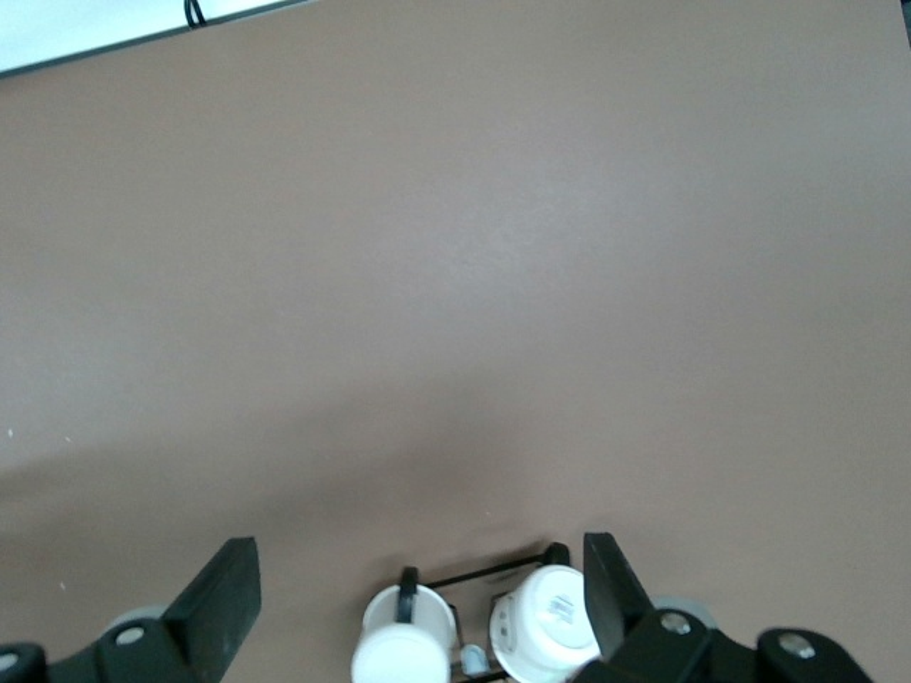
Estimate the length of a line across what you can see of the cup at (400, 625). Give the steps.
Real size ≈ 9.3 cm
Opposite edges: (363, 625), (454, 625)
Size in pixels = 454 - 363 = 91 px
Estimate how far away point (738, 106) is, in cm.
60.4
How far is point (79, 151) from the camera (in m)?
0.595
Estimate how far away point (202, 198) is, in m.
0.601
